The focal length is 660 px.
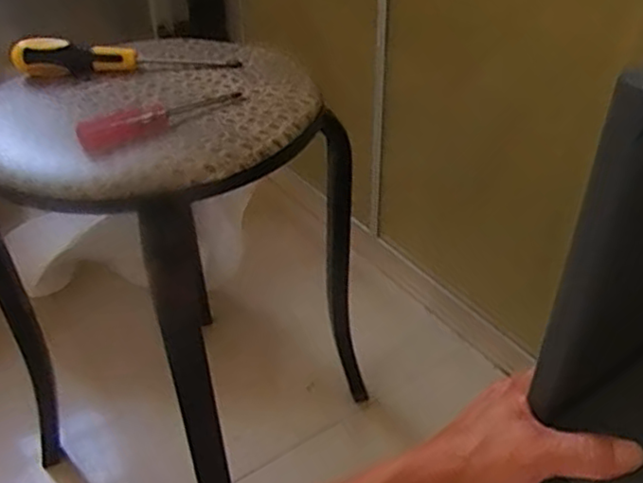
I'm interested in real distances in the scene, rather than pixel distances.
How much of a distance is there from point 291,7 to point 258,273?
0.661 m

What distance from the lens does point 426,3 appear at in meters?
1.083

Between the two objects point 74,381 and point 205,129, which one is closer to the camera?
point 205,129

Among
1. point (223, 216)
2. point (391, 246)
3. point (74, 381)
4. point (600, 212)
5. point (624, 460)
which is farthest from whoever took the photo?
point (74, 381)

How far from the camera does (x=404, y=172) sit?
1332mm

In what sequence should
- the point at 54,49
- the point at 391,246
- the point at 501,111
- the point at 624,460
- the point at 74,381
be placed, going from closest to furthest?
the point at 624,460 < the point at 54,49 < the point at 391,246 < the point at 74,381 < the point at 501,111

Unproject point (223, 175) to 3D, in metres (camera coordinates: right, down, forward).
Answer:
(-0.071, -0.048, 0.476)

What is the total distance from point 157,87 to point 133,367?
0.703 m

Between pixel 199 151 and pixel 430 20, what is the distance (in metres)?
0.744

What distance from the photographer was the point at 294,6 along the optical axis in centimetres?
151.9

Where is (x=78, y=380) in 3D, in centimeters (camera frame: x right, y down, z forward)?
(-41.8, 23.8, 112.8)

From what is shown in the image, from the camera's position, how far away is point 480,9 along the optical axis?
3.692 ft

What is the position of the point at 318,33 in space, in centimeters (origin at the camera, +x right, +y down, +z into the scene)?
(-0.7, -51.0, 160.8)

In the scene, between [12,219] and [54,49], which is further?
[12,219]

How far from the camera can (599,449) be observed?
0.374 m

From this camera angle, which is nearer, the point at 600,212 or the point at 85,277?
the point at 600,212

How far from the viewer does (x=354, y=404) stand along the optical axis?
859 millimetres

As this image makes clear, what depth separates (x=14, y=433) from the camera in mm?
1701

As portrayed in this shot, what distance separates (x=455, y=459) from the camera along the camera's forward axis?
38.7 cm

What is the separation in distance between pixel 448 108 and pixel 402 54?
0.164m

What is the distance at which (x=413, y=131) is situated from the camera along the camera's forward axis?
127.3 cm

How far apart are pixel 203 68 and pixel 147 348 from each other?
0.674 m

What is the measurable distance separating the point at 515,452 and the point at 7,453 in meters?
1.707
